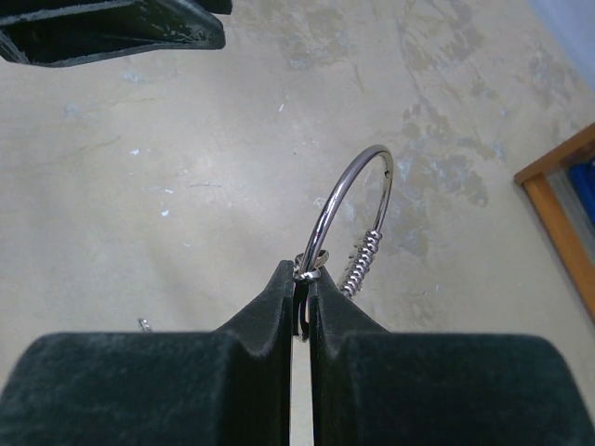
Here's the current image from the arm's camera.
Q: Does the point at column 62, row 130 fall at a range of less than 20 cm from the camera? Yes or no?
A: no
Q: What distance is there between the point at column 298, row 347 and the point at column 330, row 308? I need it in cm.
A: That's roughly 4.3 cm.
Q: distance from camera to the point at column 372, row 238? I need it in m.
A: Its depth is about 0.187 m.
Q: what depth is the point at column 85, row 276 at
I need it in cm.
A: Estimated at 32.5 cm.
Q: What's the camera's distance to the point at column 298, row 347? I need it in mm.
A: It's roughly 128 mm from the lens.
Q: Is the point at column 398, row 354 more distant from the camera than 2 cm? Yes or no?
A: yes
